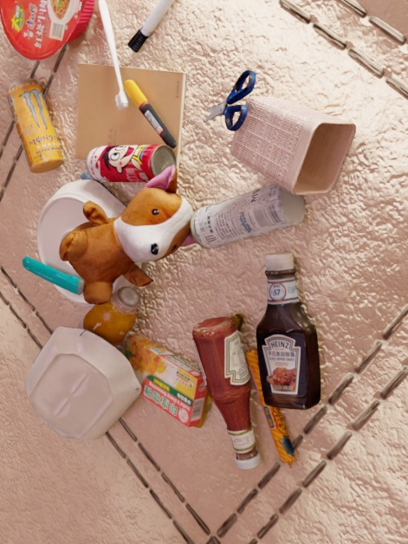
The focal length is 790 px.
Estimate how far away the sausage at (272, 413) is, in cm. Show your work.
Edges: (249, 349), (291, 464)
Physical span parallel to the image plane ~ 16.2 cm
Span in the image = sqrt((291 - 249)**2 + (464 - 349)**2) = 122 px
Distance from the camera = focal length * physical span / span in the image = 790 * 16.2 / 122 = 104.9 cm
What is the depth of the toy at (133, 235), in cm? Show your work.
Edges: (61, 260), (191, 205)
Physical span parallel to the image plane ~ 19.2 cm
Span in the image = sqrt((191 - 61)**2 + (260 - 205)**2) = 141 px
Distance from the camera = focal length * physical span / span in the image = 790 * 19.2 / 141 = 107.6 cm
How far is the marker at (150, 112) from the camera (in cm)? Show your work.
Edges: (125, 80), (174, 148)
Physical span parallel to the image plane ~ 11.9 cm
Span in the image = sqrt((174 - 125)**2 + (148 - 80)**2) = 84 px
Distance from the camera = focal length * physical span / span in the image = 790 * 11.9 / 84 = 111.9 cm
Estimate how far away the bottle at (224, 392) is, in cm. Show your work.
Edges: (212, 317), (247, 470)
Physical span parallel to the image plane ~ 20.8 cm
Span in the image = sqrt((247 - 212)**2 + (470 - 317)**2) = 157 px
Distance from the camera = focal length * physical span / span in the image = 790 * 20.8 / 157 = 104.7 cm
